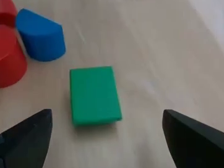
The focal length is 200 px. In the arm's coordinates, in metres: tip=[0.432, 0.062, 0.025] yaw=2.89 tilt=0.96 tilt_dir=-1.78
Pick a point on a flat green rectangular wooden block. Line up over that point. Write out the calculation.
Flat green rectangular wooden block: at (94, 95)
Going straight down, the gripper lands at: (106, 122)
Gap right in the picture ≈ -0.006 m
Gap up in the picture ≈ 0.017 m
Picture right, in the arm's axes = (cos(yaw), sin(yaw)) = (cos(2.89), sin(2.89)) = (-0.969, 0.249)
Picture up, in the arm's axes = (-sin(yaw), cos(yaw)) = (-0.249, -0.969)
Move = gap right × picture right + gap up × picture up = -0.006 × (-0.969, 0.249) + 0.017 × (-0.249, -0.969) = (0.002, -0.018) m
Goal = tip + move = (0.432, 0.062) + (0.002, -0.018) = (0.434, 0.044) m
Length of the move = √(0.002² + (-0.018)²) = 0.018 m
Lined up before moving (within 0.02 m)? 0.018 < 0.02, so yes
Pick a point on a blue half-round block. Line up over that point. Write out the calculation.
Blue half-round block: at (41, 34)
Going straight down, the gripper lands at: (106, 122)
Gap right in the picture ≈ -0.044 m
Gap up in the picture ≈ 0.061 m
Picture right, in the arm's axes = (cos(yaw), sin(yaw)) = (cos(2.89), sin(2.89)) = (-0.969, 0.249)
Picture up, in the arm's axes = (-sin(yaw), cos(yaw)) = (-0.249, -0.969)
Move = gap right × picture right + gap up × picture up = -0.044 × (-0.969, 0.249) + 0.061 × (-0.249, -0.969) = (0.027, -0.070) m
Goal = tip + move = (0.432, 0.062) + (0.027, -0.070) = (0.459, -0.008) m
Length of the move = √(0.027² + (-0.070)²) = 0.075 m
Lined up before moving (within 0.02 m)? 0.075 ≥ 0.02, so no
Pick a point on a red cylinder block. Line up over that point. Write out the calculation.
Red cylinder block: at (3, 56)
Going straight down, the gripper lands at: (106, 122)
Gap right in the picture ≈ -0.067 m
Gap up in the picture ≈ 0.043 m
Picture right, in the arm's axes = (cos(yaw), sin(yaw)) = (cos(2.89), sin(2.89)) = (-0.969, 0.249)
Picture up, in the arm's axes = (-sin(yaw), cos(yaw)) = (-0.249, -0.969)
Move = gap right × picture right + gap up × picture up = -0.067 × (-0.969, 0.249) + 0.043 × (-0.249, -0.969) = (0.054, -0.058) m
Goal = tip + move = (0.432, 0.062) + (0.054, -0.058) = (0.486, 0.004) m
Length of the move = √(0.054² + (-0.058)²) = 0.079 m
Lined up before moving (within 0.02 m)? 0.079 ≥ 0.02, so no
